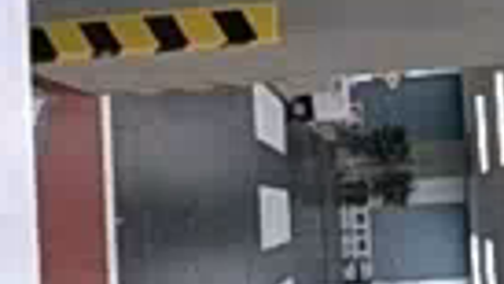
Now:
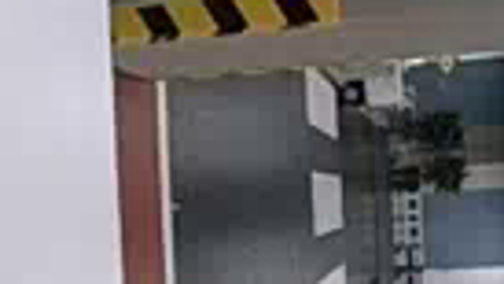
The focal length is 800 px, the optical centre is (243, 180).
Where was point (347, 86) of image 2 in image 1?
[295, 101]
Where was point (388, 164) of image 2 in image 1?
[335, 178]
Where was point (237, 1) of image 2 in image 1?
[178, 19]
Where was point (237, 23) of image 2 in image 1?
[178, 40]
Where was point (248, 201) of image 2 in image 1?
[194, 215]
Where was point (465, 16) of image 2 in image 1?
[400, 36]
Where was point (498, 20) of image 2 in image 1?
[431, 40]
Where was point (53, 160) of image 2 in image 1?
out of view
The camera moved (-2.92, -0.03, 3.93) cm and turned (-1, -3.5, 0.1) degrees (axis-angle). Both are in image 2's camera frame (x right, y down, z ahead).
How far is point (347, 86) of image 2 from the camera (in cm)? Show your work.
In image 1: (295, 101)
Lens distortion: small
With the camera's turn undone = (295, 101) rotated by (1, 3.5, -0.1) degrees = (344, 86)
Parallax in x = 344 − 347 = -3 px, too small to triangulate
Estimated depth ≈ 880.1 cm
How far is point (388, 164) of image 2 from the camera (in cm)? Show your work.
In image 1: (335, 178)
Lens distortion: small
With the camera's turn undone = (335, 178) rotated by (1, 3.5, -0.1) degrees = (385, 164)
Parallax in x = 385 − 388 = -3 px, too small to triangulate
Estimated depth ≈ 946.7 cm
